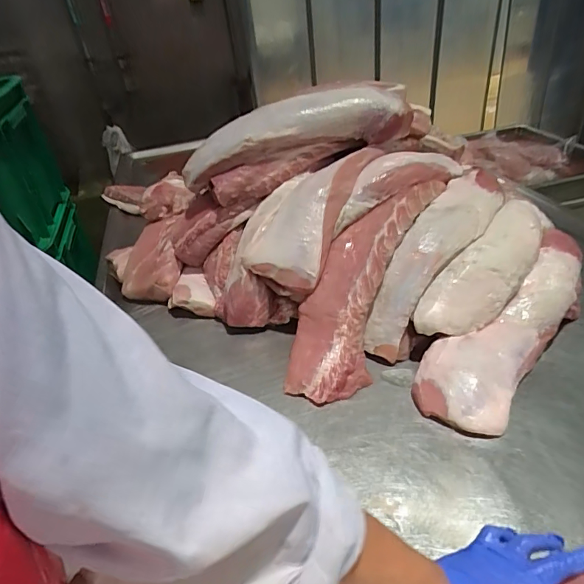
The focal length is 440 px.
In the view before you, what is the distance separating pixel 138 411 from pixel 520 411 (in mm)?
583

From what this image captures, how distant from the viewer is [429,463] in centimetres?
60.0

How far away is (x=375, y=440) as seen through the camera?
24.98 inches

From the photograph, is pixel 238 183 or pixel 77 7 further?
pixel 77 7

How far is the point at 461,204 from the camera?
811 mm

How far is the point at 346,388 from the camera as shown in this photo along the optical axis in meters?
0.71

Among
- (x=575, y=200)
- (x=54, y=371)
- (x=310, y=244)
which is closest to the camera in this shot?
(x=54, y=371)

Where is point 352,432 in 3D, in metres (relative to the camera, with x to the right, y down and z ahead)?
(0.089, 0.206, 0.648)

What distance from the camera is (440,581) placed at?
35.7 centimetres

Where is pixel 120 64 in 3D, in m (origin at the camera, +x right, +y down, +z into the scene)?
(-0.777, -1.031, 2.005)

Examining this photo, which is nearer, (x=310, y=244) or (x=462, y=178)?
(x=310, y=244)

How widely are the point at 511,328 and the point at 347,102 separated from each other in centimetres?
52.4

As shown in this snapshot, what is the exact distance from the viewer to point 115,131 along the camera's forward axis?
2.16 metres

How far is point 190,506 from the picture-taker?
263mm

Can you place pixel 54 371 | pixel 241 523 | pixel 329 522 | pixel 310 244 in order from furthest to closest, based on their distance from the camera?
pixel 310 244 > pixel 329 522 > pixel 241 523 > pixel 54 371

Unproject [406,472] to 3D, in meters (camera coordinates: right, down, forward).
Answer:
(0.154, 0.242, 0.594)

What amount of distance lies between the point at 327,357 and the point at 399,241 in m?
0.24

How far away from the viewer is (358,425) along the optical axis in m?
0.66

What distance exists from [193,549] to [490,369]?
552mm

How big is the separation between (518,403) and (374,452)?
0.23 metres

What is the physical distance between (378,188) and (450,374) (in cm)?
37.4

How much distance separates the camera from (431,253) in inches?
29.65

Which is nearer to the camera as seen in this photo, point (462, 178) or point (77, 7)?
point (462, 178)
